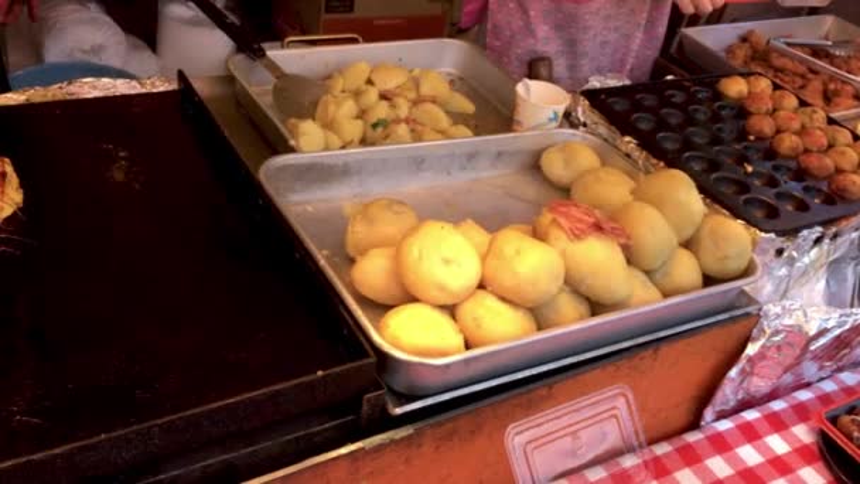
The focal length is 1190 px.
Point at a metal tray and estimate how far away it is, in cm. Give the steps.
Pixel: (458, 194)
Opposite edges: (263, 169), (713, 313)
Size in pixels = sqrt((713 - 263)^2 + (313 - 169)^2) = 472 px
Physical size: about 47.1 cm
Depth = focal length * physical size / size in pixels = 1190 * 47.1 / 472 = 118.7 cm
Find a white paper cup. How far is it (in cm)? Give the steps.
Pixel: (539, 105)
Opposite edges: (514, 119), (566, 91)
Size in pixels = sqrt((566 - 514)^2 + (119 - 91)^2) = 59 px
Physical size: about 6.7 cm
Depth = focal length * physical size / size in pixels = 1190 * 6.7 / 59 = 135.1 cm
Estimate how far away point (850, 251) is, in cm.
134.0
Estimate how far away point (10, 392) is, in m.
0.894
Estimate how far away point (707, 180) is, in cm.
131.6
